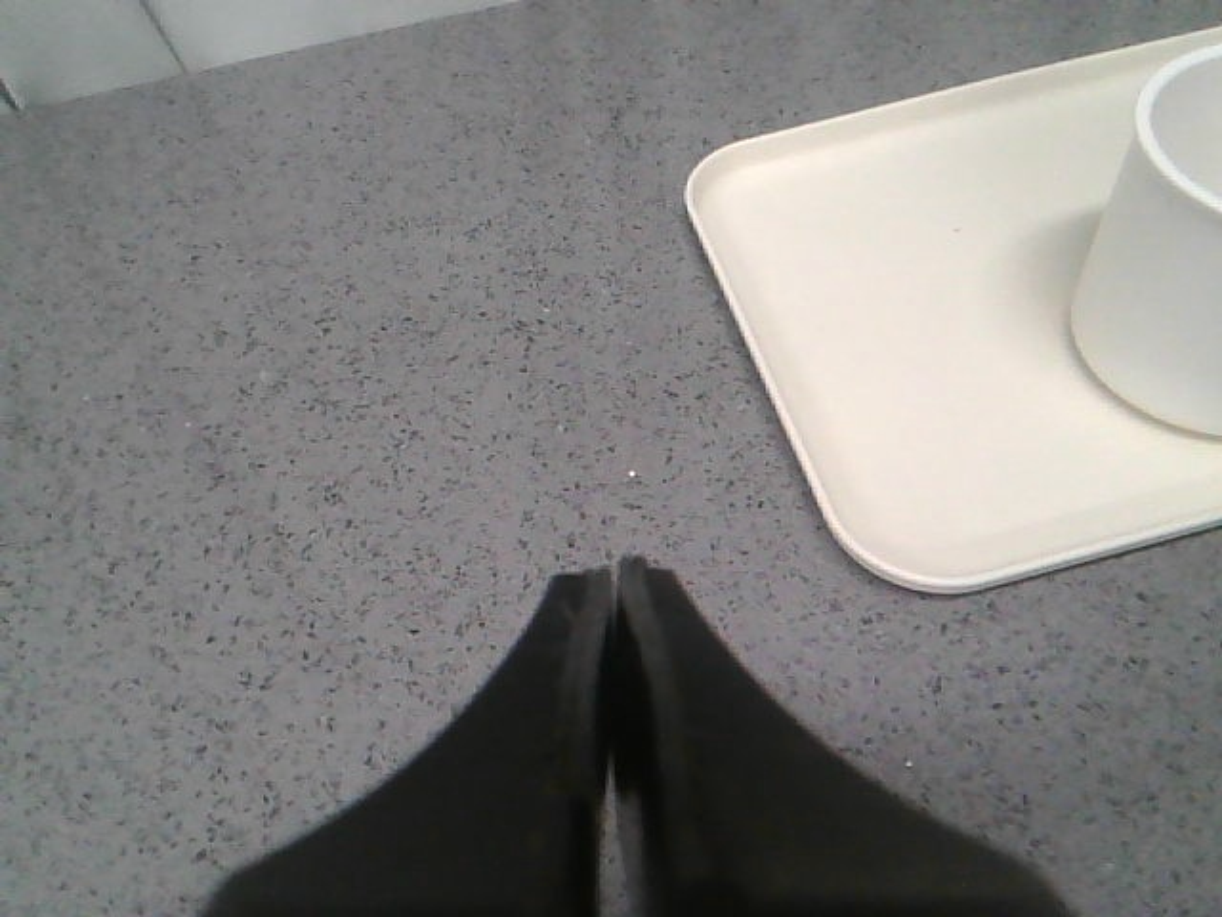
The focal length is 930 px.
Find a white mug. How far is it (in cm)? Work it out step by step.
Pixel: (1148, 300)
Endpoints: (1146, 85), (1146, 411)
Apparent span = 411 - 85 = 326 px
Actual span: about 10.0 cm
Distance = focal length * actual span / apparent span = 930 * 10.0 / 326 = 28.5 cm
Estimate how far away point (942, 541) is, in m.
0.290
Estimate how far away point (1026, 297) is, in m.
0.347
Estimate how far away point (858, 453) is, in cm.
31.3
